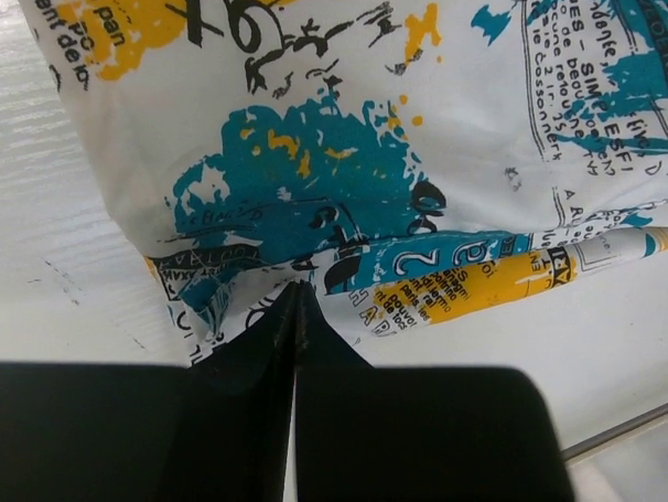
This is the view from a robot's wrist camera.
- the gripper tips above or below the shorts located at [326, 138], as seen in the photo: below
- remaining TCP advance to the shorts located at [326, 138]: 0.7 in
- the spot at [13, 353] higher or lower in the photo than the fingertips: lower
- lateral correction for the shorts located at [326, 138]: right by 0.4 in
